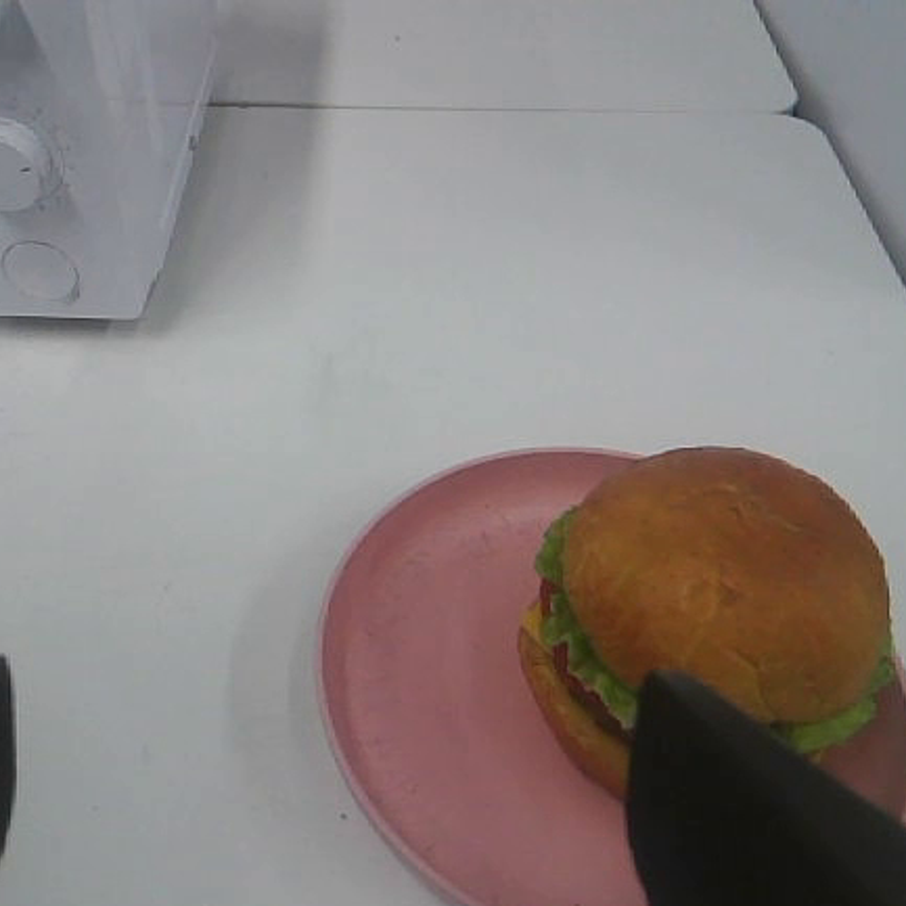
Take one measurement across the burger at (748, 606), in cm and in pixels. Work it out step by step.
Physical span ≈ 11.0 cm
Edges: (520, 647), (885, 582)
Span in pixels = √((885 - 520)² + (647 - 582)²) = 371 px
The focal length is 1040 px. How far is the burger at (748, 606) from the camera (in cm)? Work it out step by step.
Depth = focal length · physical span / span in pixels = 1040 · 11.0 / 371 = 30.8 cm
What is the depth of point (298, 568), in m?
0.439
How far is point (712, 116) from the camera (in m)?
0.656
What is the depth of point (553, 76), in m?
0.705
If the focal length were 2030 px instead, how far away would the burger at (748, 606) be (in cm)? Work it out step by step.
Depth = focal length · physical span / span in pixels = 2030 · 11.0 / 371 = 60.2 cm
